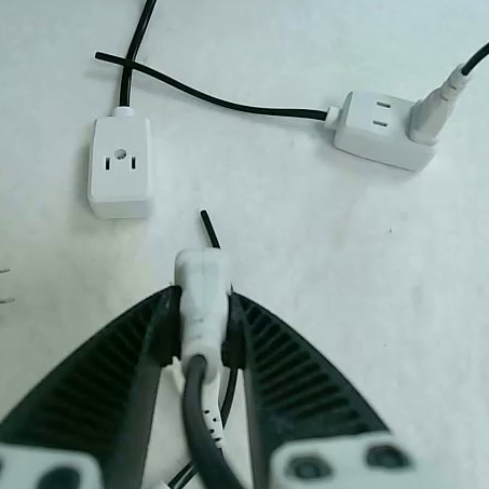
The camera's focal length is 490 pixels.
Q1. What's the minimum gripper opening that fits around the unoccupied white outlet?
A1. 2.8 centimetres

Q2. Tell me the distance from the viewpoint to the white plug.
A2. 13.7 centimetres

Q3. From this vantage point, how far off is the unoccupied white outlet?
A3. 22.9 centimetres

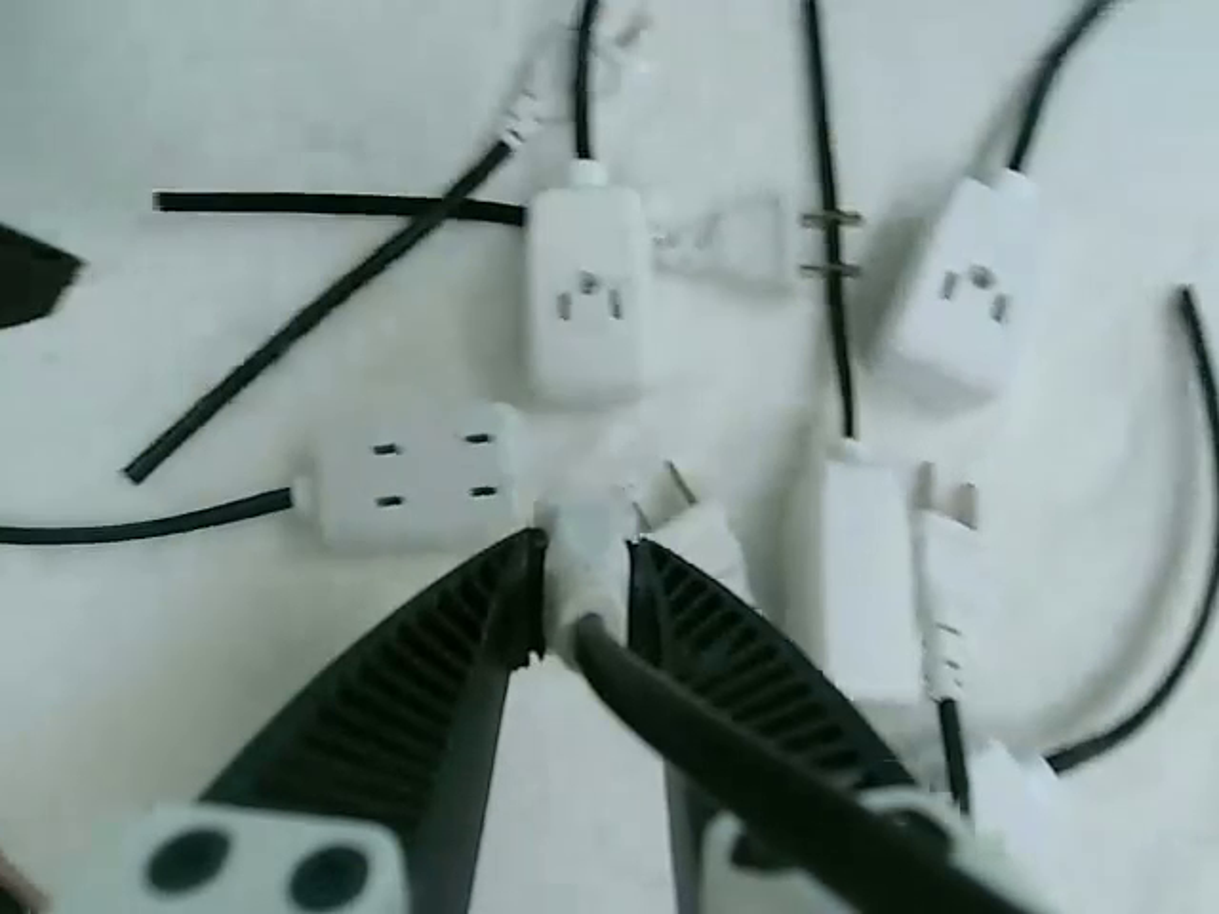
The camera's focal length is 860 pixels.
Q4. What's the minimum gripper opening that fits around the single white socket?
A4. 2.8 centimetres

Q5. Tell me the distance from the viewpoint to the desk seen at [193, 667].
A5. 20.7 centimetres

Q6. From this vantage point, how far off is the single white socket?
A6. 19.9 centimetres

